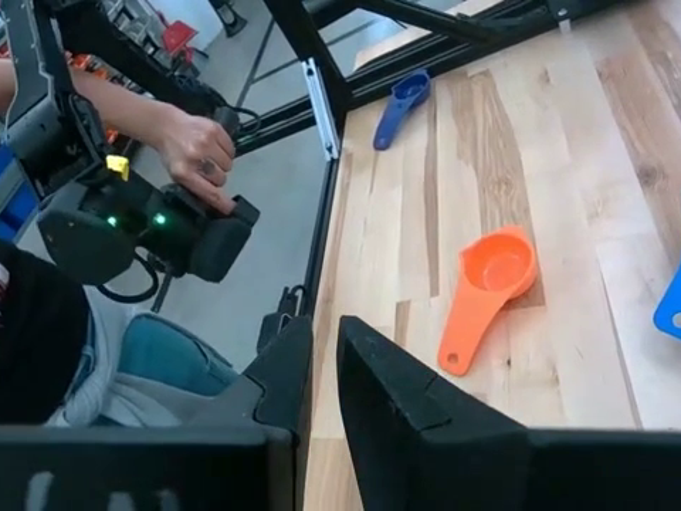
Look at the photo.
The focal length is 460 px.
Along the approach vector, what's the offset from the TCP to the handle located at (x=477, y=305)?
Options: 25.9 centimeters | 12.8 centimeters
25.9 centimeters
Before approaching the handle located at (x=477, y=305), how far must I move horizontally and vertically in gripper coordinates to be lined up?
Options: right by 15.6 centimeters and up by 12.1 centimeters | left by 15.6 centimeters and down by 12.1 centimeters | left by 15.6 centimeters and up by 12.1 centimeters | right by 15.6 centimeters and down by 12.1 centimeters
right by 15.6 centimeters and down by 12.1 centimeters
